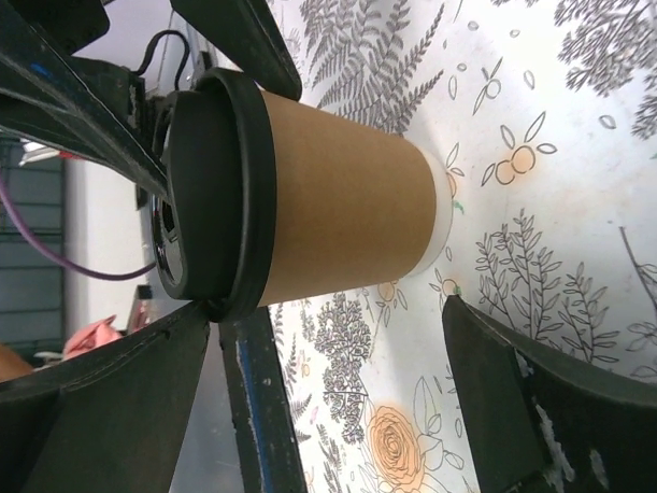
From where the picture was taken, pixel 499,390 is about 0.100 m away.
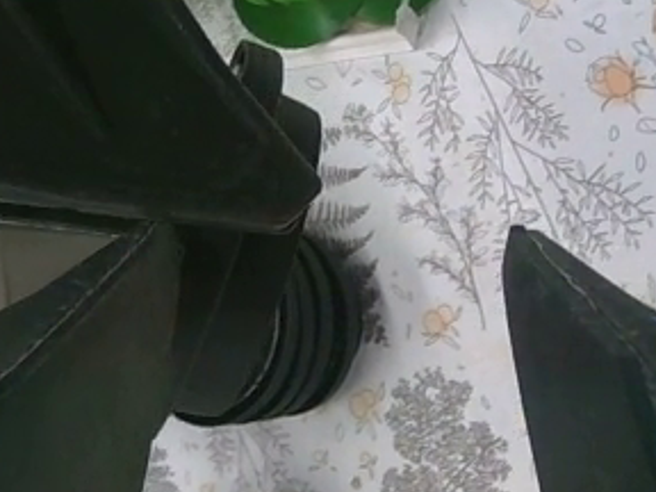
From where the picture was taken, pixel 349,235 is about 0.432 m away.
